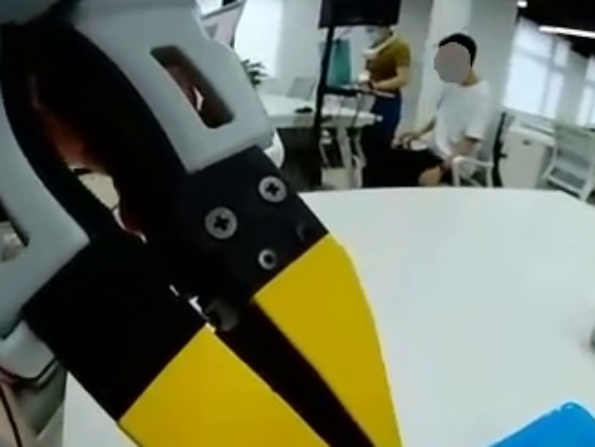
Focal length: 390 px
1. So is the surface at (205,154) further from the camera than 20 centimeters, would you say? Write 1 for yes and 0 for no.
0
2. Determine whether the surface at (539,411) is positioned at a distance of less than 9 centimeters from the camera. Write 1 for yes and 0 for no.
0
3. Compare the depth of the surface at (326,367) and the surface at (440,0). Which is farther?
The surface at (440,0) is farther.
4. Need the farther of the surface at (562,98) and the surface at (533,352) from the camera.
I'd go with the surface at (562,98).
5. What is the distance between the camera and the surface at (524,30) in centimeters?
It's roughly 397.0 centimeters from the lens.
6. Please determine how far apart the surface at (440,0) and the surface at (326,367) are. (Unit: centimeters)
I get 425.3 centimeters.
